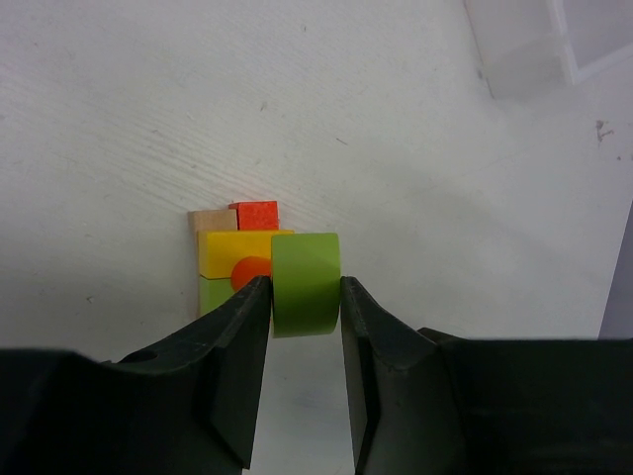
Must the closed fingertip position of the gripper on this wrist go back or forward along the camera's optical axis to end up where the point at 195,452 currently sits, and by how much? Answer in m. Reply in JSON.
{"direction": "back", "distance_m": 0.079}

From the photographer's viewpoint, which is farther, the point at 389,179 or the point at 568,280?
the point at 568,280

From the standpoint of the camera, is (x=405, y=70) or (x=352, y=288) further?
(x=405, y=70)

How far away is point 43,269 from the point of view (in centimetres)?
20.9

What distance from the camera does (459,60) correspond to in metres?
0.335

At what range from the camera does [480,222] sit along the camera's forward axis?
1.167 feet

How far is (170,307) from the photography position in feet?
0.787

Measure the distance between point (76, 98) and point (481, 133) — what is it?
31.4 cm

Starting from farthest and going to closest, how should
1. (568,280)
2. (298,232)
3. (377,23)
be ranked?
(568,280), (377,23), (298,232)

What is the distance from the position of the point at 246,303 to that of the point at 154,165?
0.156 meters

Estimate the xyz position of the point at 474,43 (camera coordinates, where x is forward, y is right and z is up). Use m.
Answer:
(0.341, 0.135, 0.177)

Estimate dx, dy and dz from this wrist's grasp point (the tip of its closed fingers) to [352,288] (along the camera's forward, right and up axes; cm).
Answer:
(-2.1, 1.8, 0.9)

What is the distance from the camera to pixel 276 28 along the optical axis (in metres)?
0.260

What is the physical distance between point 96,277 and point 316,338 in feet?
0.527

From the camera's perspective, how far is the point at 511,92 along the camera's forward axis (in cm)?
33.7

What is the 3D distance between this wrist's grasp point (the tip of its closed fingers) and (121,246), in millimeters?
136

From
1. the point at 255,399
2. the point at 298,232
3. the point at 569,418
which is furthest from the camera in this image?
the point at 298,232

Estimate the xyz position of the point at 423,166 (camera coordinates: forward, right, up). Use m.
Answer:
(0.323, 0.085, 0.062)

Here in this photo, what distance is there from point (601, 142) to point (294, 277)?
0.460 meters

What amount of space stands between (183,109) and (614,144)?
478 mm

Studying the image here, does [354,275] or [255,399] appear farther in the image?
[354,275]

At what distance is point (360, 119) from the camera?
0.961 ft

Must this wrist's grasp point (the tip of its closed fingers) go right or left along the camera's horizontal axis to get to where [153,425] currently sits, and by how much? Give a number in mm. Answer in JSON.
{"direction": "left", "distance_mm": 16}

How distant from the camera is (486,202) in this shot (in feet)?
1.173

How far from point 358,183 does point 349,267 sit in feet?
0.213

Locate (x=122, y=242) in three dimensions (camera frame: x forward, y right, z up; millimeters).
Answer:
(225, -118, -1)

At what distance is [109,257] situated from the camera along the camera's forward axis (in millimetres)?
223
